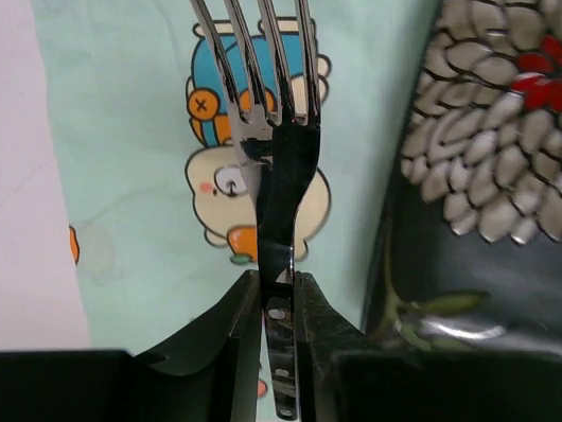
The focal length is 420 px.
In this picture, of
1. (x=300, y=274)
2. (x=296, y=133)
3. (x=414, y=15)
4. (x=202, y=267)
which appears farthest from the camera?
(x=202, y=267)

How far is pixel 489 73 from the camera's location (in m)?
0.158

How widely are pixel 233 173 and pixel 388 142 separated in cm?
7.5

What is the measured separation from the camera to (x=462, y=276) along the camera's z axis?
0.621 feet

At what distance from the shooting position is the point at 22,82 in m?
0.217

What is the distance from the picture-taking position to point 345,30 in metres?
0.173

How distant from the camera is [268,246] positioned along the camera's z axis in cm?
13.0

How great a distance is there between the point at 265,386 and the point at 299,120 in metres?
0.191

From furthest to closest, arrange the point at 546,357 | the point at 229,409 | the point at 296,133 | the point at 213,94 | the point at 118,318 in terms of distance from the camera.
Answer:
the point at 118,318
the point at 213,94
the point at 296,133
the point at 229,409
the point at 546,357

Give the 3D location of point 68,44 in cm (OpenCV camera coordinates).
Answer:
(-10.1, -7.9, 20.4)

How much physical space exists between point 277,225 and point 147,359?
2.52 inches

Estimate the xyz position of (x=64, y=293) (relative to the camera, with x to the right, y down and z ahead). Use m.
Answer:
(-0.136, 0.052, 0.260)

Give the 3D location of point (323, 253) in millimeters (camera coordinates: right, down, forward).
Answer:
(22, 22, 210)

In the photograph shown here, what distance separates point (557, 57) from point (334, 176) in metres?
0.097

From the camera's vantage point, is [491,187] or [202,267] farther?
[202,267]

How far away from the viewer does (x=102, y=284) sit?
251 millimetres

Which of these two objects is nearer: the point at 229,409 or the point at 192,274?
the point at 229,409

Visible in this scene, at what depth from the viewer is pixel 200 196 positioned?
0.702 ft

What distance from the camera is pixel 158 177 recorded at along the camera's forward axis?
0.216m

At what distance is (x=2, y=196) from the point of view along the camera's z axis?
0.803 ft

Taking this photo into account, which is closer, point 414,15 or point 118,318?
point 414,15

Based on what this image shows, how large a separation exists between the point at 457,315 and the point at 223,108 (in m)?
0.147

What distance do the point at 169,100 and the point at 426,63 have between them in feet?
0.383
